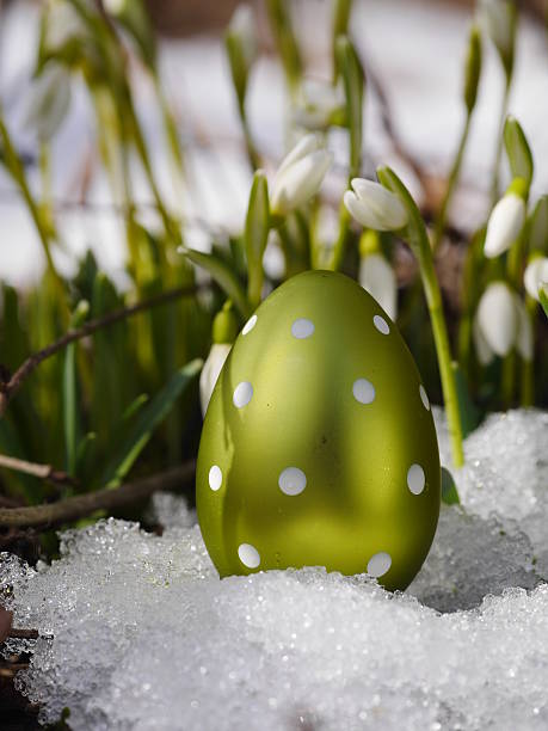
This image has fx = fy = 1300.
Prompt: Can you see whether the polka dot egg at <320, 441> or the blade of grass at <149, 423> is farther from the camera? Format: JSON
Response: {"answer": "blade of grass"}

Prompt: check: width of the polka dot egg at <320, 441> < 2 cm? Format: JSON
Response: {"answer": false}

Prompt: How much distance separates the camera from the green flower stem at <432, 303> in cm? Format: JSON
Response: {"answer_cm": 28.3}

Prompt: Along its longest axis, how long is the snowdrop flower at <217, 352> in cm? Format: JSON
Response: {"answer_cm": 2.5}

